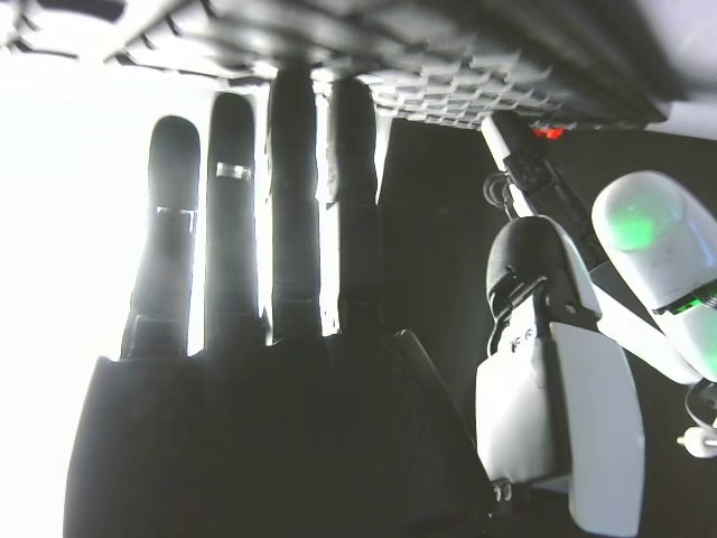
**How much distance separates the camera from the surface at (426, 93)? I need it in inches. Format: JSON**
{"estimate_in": 6.0}

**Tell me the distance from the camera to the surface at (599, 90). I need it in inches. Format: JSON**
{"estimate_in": 5.6}

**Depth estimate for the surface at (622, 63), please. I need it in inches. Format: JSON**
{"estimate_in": 5.1}

